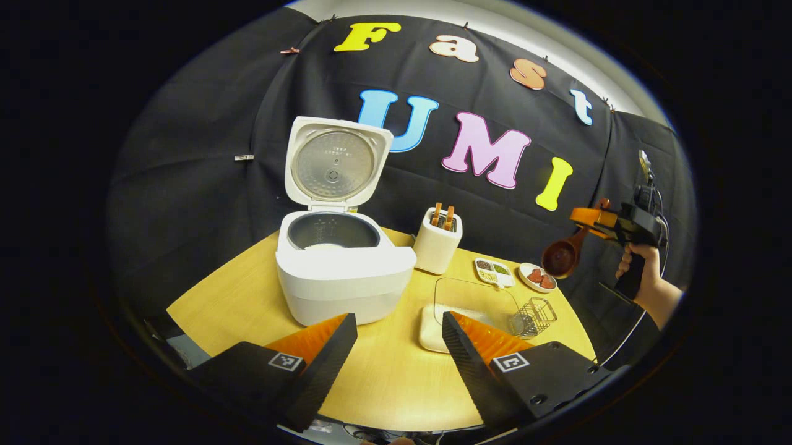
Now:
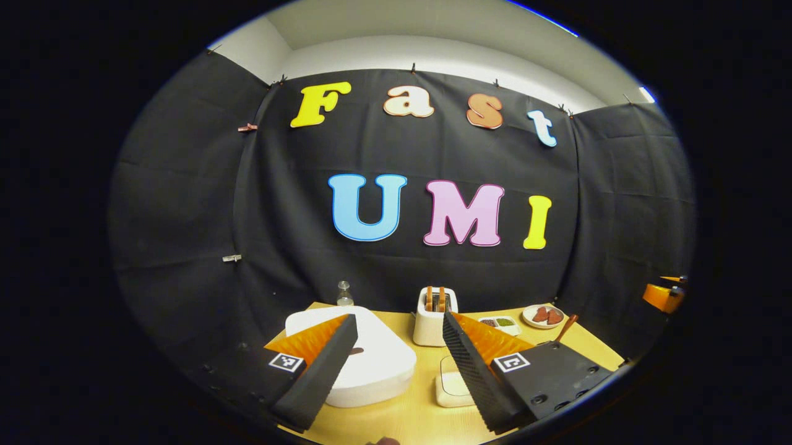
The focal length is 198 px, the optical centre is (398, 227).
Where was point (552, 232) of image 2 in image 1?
[565, 199]
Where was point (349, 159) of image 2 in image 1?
[386, 79]
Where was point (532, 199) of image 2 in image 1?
[555, 160]
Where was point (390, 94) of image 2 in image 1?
[438, 38]
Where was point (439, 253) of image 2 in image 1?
[454, 179]
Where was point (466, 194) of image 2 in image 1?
[493, 133]
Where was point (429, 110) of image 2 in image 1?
[474, 58]
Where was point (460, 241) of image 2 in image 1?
[477, 173]
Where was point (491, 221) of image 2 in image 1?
[511, 165]
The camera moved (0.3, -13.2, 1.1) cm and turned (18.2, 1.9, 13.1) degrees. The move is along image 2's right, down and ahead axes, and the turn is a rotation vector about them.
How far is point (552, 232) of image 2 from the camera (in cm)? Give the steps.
In image 1: (565, 199)
Lens distortion: too large to triangulate
Depth: about 71.3 cm
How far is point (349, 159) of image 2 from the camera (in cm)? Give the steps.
In image 1: (386, 79)
Lens distortion: too large to triangulate
Depth: about 79.4 cm
